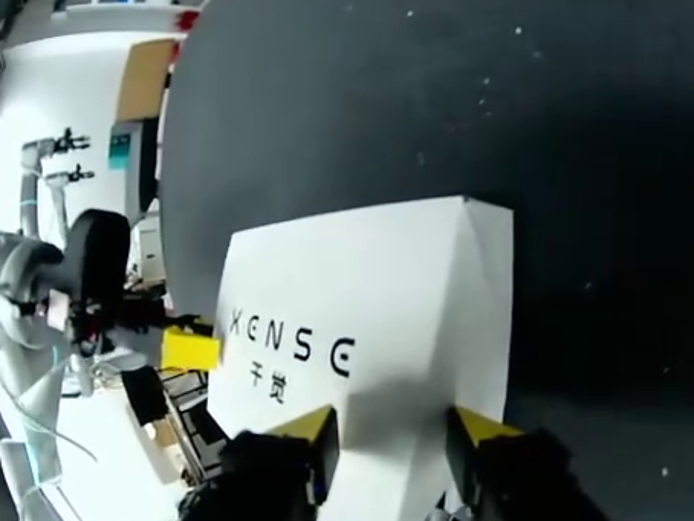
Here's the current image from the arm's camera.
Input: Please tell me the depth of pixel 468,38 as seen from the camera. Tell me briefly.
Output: The depth at pixel 468,38 is 12.6 centimeters.
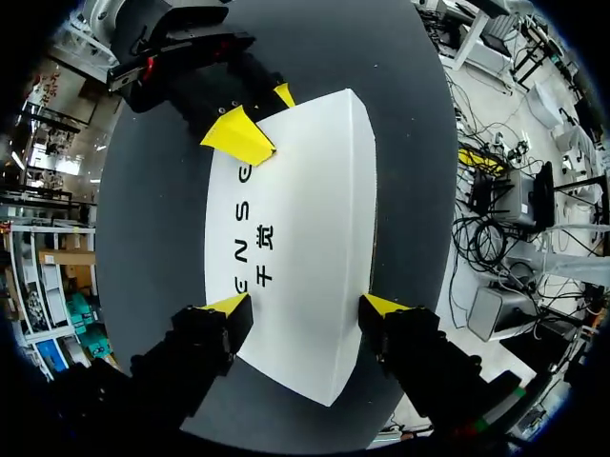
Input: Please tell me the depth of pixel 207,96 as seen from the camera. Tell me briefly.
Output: The depth at pixel 207,96 is 8.2 centimeters.
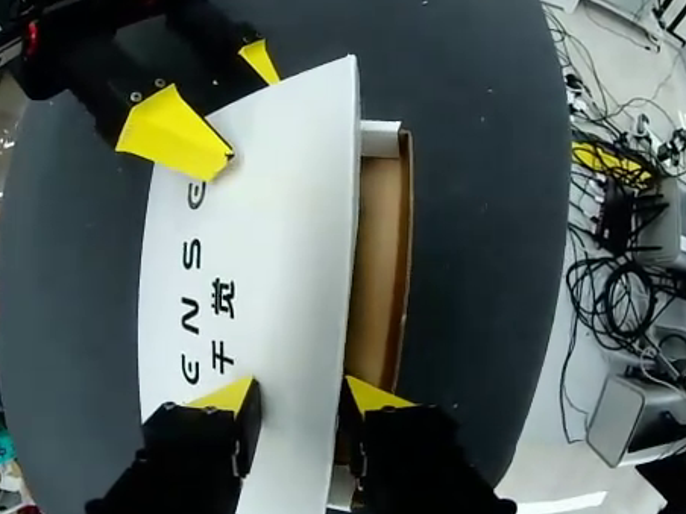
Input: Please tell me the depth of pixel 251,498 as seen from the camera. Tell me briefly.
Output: The depth at pixel 251,498 is 9.8 centimeters.
